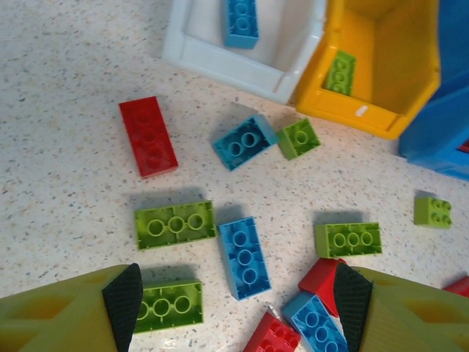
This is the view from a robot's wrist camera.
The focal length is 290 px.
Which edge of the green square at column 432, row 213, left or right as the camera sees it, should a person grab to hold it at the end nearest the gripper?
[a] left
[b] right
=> a
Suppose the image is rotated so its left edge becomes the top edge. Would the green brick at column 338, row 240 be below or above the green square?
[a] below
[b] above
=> b
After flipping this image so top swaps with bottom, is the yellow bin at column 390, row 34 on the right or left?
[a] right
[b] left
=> a
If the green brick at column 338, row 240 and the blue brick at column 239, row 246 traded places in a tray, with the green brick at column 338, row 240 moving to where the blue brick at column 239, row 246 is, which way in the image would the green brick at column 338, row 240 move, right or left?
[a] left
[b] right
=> a
